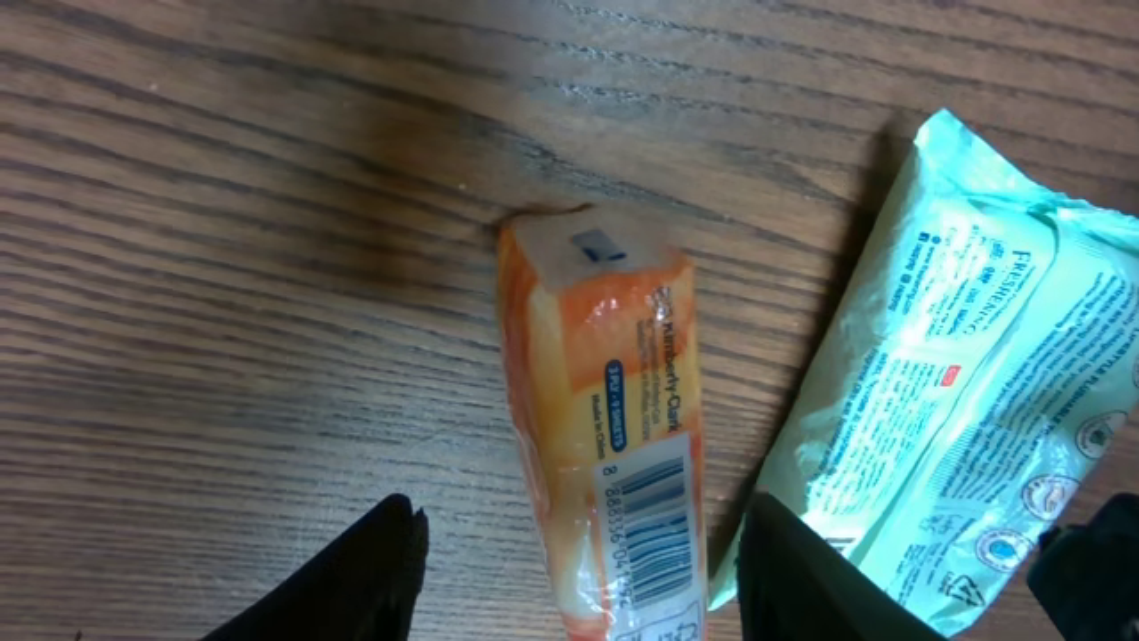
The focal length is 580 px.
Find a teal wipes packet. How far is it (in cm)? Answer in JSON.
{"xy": [967, 399], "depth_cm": 13.0}
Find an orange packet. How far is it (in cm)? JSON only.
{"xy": [595, 278], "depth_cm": 7.5}
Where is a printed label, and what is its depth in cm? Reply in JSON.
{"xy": [643, 483], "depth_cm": 8.5}
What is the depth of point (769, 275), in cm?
13.6
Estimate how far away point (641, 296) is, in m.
0.075
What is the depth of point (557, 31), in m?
0.112
